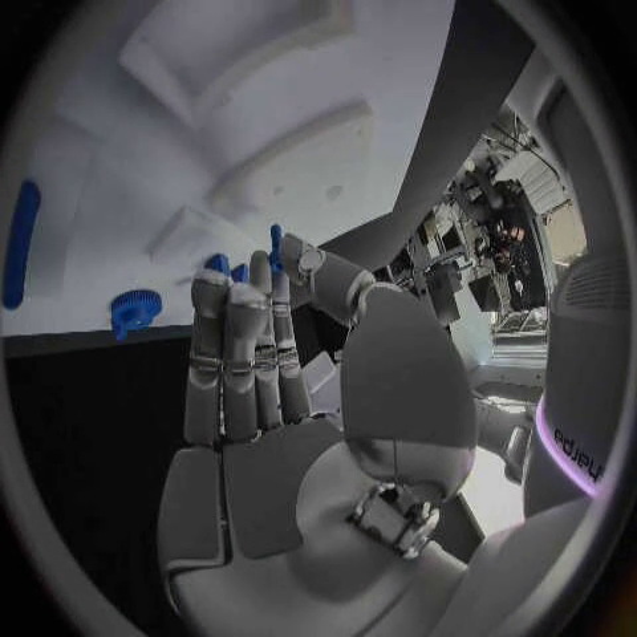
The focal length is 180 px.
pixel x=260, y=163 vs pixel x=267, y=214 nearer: pixel x=260, y=163
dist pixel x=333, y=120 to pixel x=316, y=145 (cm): 1.6
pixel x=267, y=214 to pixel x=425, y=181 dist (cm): 19.4
